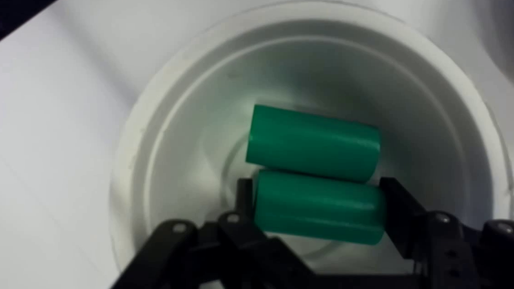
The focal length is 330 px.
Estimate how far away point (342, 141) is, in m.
0.158
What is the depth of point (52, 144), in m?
0.180
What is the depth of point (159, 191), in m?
0.145
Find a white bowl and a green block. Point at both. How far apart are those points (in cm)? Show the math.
White bowl: pixel (177, 103), depth: about 13.4 cm
Green block: pixel (324, 212), depth: about 15.3 cm
Gap across the image: about 7.8 cm
Depth gap = 15.3 - 13.4 = 1.9 cm
Distance = sqrt(gap across the image^2 + depth gap^2) = sqrt(7.8^2 + 1.9^2) = 8.0 cm
